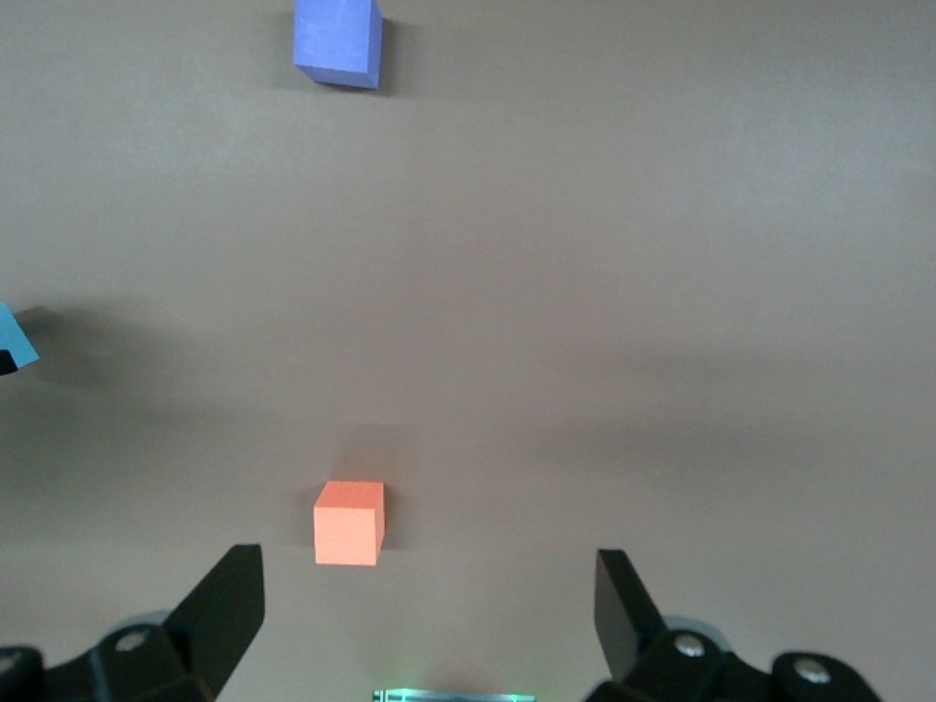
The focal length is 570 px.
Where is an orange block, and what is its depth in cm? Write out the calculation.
Position in the image: (348, 508)
Opposite edges: (348, 481), (348, 563)
Apparent size = 563 − 481 = 82 px
Actual size ≈ 8.2 cm
Distance from the camera = focal length × actual size / apparent size = 570 × 8.2 / 82 = 57.0 cm
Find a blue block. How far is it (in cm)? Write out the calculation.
Position in the image: (340, 32)
Opposite edges: (294, 44), (380, 44)
Apparent size = 380 − 294 = 86 px
Actual size ≈ 7.0 cm
Distance from the camera = focal length × actual size / apparent size = 570 × 7.0 / 86 = 46.4 cm
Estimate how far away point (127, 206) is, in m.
0.536
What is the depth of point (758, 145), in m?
0.531
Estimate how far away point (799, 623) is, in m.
0.657
